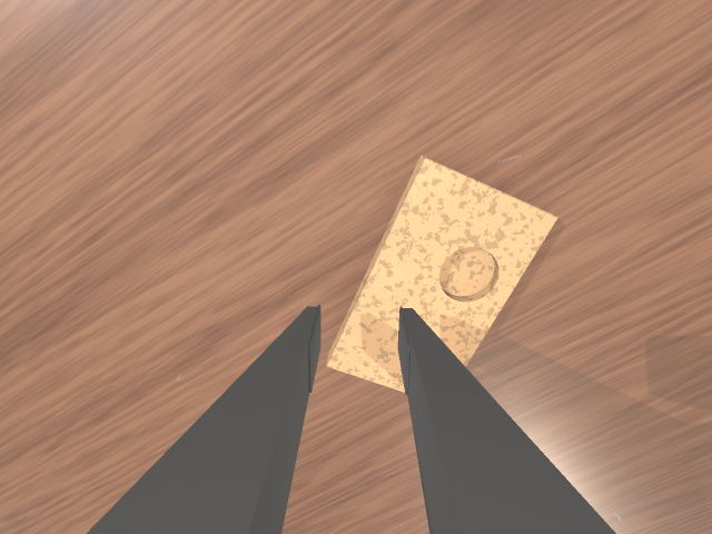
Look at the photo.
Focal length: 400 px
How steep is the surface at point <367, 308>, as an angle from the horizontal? 0°
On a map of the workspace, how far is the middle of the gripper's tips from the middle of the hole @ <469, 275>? 44 millimetres
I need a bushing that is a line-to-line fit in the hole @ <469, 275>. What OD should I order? 23 millimetres
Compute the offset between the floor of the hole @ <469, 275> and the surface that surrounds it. 5 millimetres
